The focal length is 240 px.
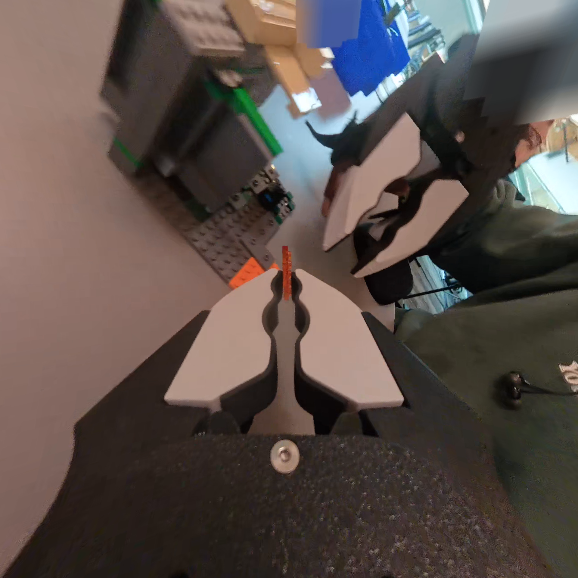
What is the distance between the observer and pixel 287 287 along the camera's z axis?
13.7 cm

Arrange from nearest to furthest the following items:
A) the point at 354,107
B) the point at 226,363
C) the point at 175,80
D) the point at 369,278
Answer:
the point at 226,363
the point at 175,80
the point at 369,278
the point at 354,107

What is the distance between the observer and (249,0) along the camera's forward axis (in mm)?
95

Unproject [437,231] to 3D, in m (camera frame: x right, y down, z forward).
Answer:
(0.104, -0.040, 0.170)

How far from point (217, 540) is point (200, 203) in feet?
0.533

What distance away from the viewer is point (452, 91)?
140 mm

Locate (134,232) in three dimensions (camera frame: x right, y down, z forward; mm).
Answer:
(-85, -31, 133)

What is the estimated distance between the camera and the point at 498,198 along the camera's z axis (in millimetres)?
334

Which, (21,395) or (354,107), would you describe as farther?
(354,107)

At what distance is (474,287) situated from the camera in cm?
39.5

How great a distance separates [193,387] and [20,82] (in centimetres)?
16.6

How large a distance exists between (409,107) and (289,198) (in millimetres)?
121

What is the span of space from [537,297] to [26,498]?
1.458 feet

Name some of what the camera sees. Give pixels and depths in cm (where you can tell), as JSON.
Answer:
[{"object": "thin translucent orange plate", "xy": [286, 269]}, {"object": "dark grey studded baseplate", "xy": [228, 237], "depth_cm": 17.6}]

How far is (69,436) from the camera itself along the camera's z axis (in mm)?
95

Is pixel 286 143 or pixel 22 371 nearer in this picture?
pixel 22 371

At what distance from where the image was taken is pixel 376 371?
0.072 metres

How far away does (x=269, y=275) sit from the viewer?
117mm
